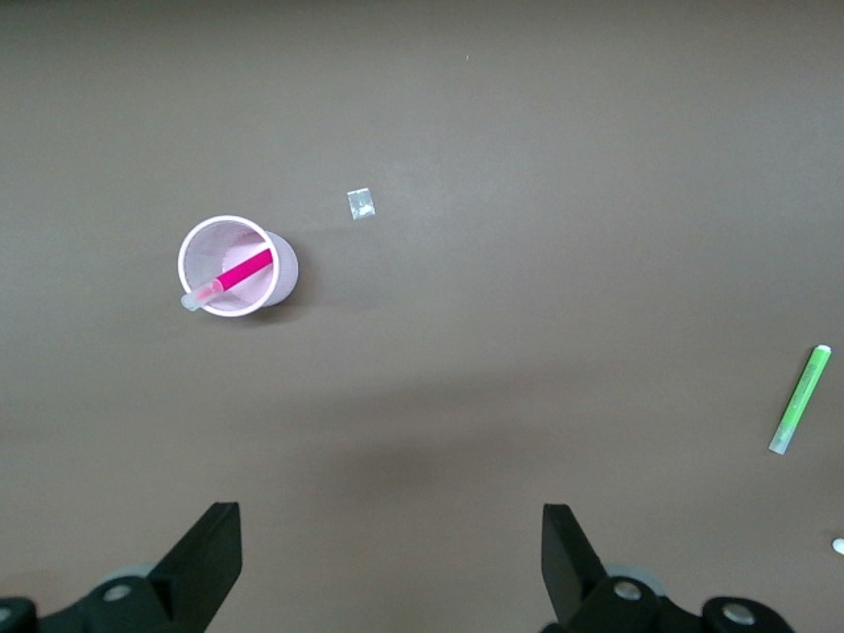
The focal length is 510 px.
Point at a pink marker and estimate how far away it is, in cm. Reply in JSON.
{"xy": [201, 296], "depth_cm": 44.9}
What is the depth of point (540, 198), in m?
0.543
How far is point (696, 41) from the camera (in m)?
0.527
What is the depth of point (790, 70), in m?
0.533
